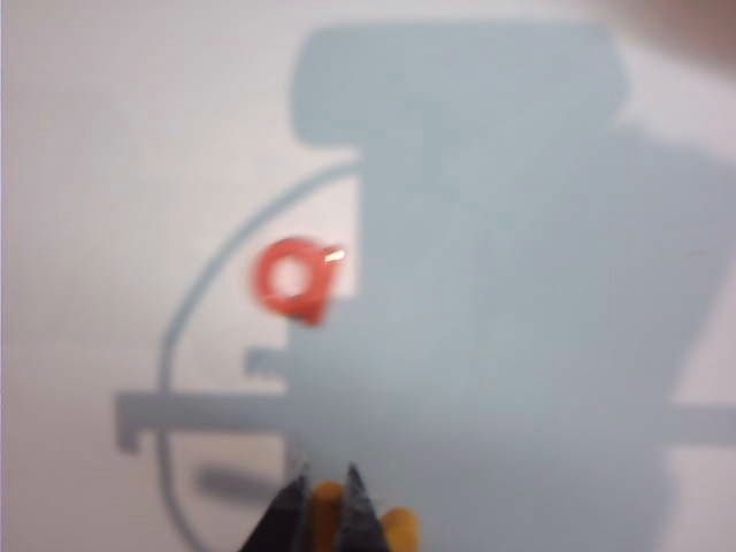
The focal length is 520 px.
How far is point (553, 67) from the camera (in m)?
0.131
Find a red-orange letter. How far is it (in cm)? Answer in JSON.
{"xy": [297, 280], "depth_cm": 14.3}
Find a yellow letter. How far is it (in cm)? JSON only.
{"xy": [328, 506], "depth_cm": 9.8}
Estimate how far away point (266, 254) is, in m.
0.143
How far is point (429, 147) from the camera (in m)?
0.136
